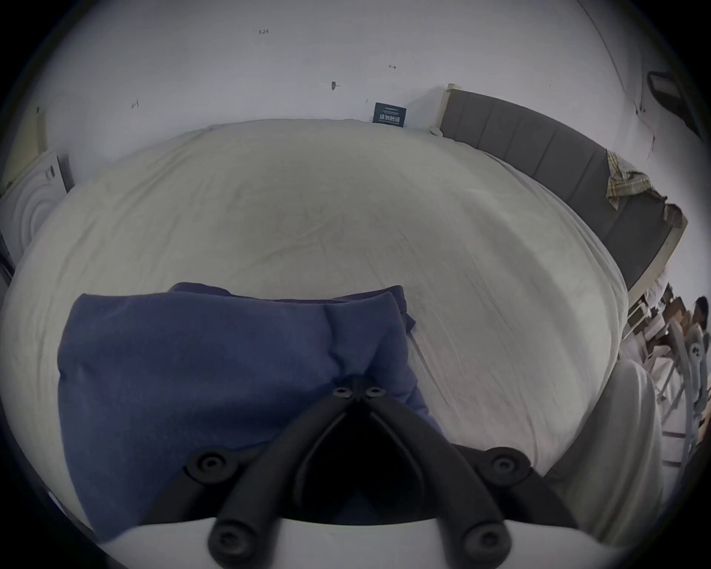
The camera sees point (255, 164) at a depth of 27.0 centimetres.
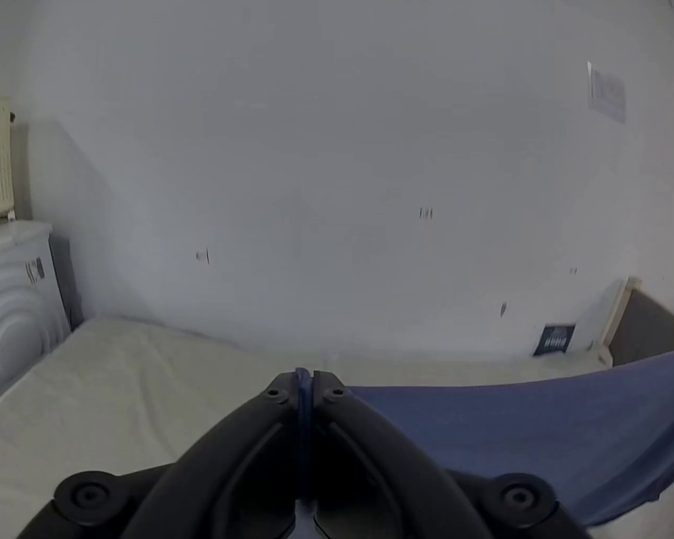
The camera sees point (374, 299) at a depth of 90.0 centimetres.
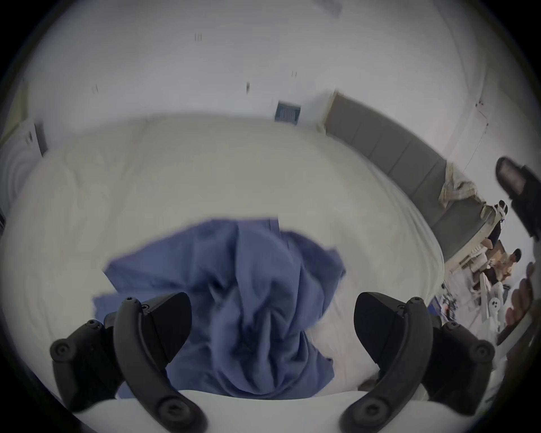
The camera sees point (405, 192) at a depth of 55.4 centimetres.
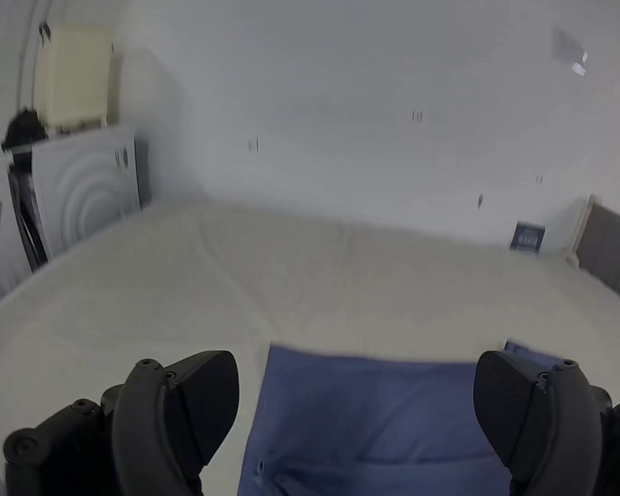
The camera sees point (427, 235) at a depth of 101.2 centimetres.
